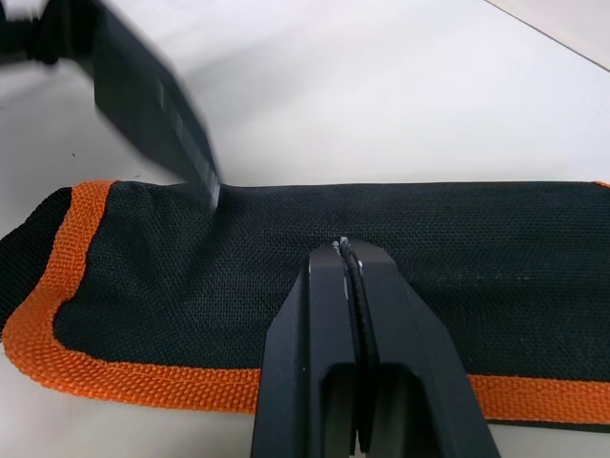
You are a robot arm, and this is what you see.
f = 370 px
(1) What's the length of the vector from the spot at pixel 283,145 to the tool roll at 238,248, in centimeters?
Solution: 5
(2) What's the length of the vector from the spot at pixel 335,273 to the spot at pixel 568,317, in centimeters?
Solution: 6
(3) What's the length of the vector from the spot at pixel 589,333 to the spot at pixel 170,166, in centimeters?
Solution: 12
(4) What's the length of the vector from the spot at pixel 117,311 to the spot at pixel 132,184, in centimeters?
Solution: 4
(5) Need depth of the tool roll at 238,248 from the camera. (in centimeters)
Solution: 11
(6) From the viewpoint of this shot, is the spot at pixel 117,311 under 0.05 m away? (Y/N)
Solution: N
